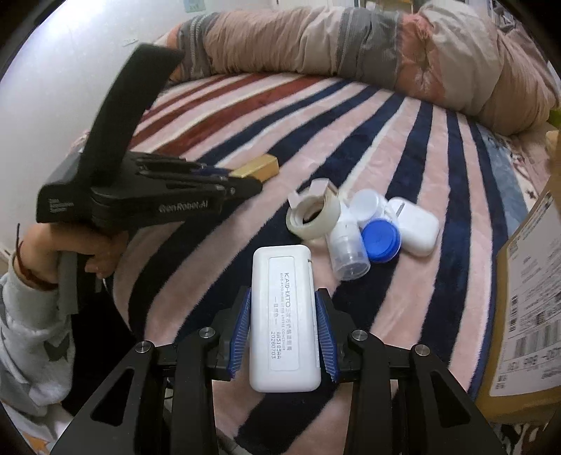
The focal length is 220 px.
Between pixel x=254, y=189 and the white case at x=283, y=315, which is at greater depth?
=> pixel x=254, y=189
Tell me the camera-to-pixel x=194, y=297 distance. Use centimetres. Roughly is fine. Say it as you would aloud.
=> fourteen centimetres
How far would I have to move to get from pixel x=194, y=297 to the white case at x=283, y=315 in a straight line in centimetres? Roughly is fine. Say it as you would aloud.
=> seven centimetres
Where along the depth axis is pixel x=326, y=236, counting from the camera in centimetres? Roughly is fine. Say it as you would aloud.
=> fourteen centimetres
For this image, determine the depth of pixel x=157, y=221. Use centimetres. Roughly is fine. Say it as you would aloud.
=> ten centimetres
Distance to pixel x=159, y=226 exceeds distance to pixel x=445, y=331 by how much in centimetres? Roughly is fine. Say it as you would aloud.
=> eight centimetres
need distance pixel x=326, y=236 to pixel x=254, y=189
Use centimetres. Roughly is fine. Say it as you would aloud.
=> eight centimetres
